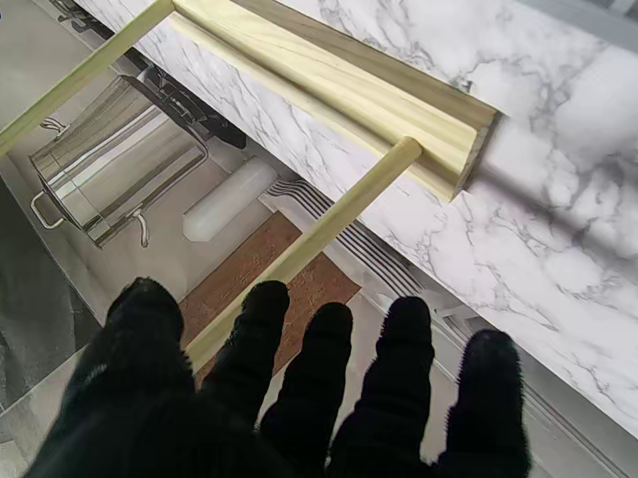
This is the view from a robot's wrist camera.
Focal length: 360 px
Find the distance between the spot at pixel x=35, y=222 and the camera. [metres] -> Seen from the camera, the spot at pixel x=35, y=222 lies at a depth of 0.539 m.
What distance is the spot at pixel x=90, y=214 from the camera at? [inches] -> From the viewpoint of this photo, the spot at pixel x=90, y=214 is 21.2 in away.
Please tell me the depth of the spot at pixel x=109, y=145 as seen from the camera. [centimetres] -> The depth of the spot at pixel x=109, y=145 is 60.4 cm.
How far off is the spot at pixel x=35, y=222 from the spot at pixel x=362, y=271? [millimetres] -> The direct distance between the spot at pixel x=362, y=271 and the spot at pixel x=35, y=222 works out to 524 mm.
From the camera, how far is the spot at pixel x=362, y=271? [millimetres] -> Looking through the camera, the spot at pixel x=362, y=271 is about 482 mm away.
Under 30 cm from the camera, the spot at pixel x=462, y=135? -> yes
